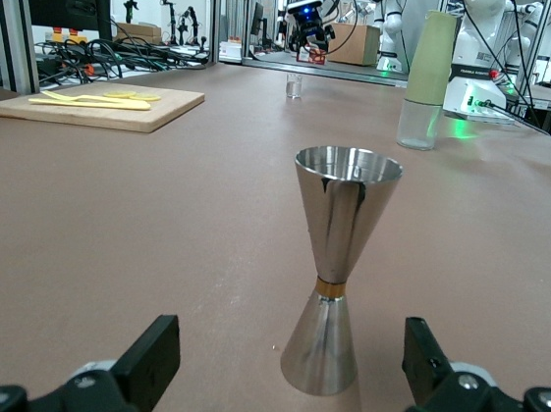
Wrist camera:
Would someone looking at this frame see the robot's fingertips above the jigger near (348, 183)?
No.
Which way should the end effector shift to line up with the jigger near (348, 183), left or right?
From what I can see, right.
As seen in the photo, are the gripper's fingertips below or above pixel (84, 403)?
The gripper's fingertips appear above pixel (84, 403) in the photo.
